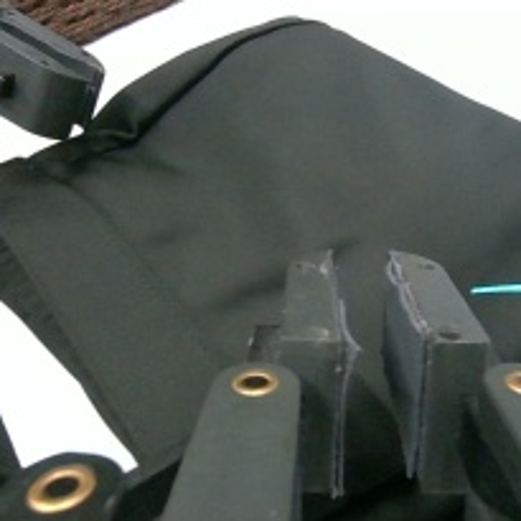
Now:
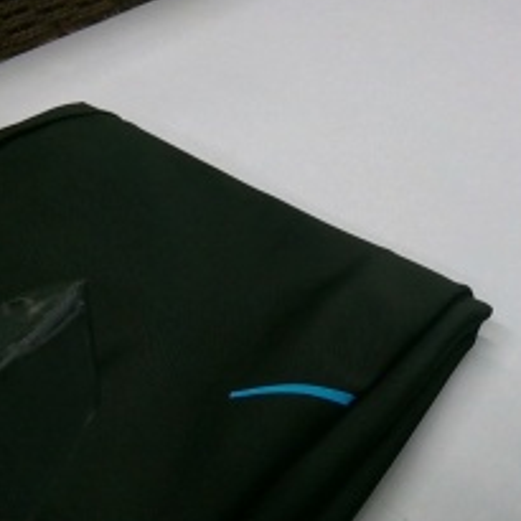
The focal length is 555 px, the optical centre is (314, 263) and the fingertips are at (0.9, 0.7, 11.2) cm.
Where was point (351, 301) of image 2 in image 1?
out of view
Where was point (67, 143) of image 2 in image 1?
[287, 49]
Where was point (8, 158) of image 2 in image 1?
[238, 61]
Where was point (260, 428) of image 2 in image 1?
[510, 322]
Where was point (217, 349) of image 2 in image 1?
[452, 249]
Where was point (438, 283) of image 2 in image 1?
out of view
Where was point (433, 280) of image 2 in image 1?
out of view
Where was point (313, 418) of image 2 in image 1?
out of view
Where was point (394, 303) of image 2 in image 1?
out of view
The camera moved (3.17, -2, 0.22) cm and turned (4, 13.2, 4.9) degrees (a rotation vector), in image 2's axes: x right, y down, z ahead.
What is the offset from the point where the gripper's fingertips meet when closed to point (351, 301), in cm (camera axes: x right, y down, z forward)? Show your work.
Match in image 1: out of view, so can't triangulate
Depth by eye ≈ 17.4 cm
Right of the camera = (x − centre x) × depth ÷ focal length = (351 − 314) × 17.4 ÷ 555 = 1.2 cm
Down from the camera = (y − centre y) × depth ÷ focal length = (301 − 263) × 17.4 ÷ 555 = 1.2 cm
From the fingertips = (right, down, depth) − fingertips = (1.2, 1.2, 17.4) − (0.9, 0.7, 11.2) = (0.3, 0.5, 6.2) cm
If I closed now, would that point be between the fingertips? no
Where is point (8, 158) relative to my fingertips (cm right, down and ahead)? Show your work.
Match in image 1: (238, 61)
Lens distortion: small
With the camera's turn undone = (238, 61) rotated by (-4, -13.2, -4.9) degrees = (88, 106)
Shift in x = 88 − 8 = 80 px
Pixels from centre = 88 − 314 = -226 px
Depth = (focal length × move right − pixels from centre × move ahead) ÷ shift = (555 × 3.17 − (-226) × 0.22) ÷ 80 = (1759.35 − (-49.72)) ÷ 80 = 1809.07 ÷ 80 = 22.6 cm
Right of the camera = (x − centre x) × depth ÷ focal length = (8 − 314) × 22.6 ÷ 555 = -12.5 cm
Down from the camera = (y − centre y) × depth ÷ focal length = (158 − 263) × 22.6 ÷ 555 = -4.3 cm
From the fingertips = (right, down, depth) − fingertips = (-12.5, -4.3, 22.6) − (0.9, 0.7, 11.2) = (-13.4, -5.0, 11.4) cm
If I closed now, would that point be between the fingertips? no
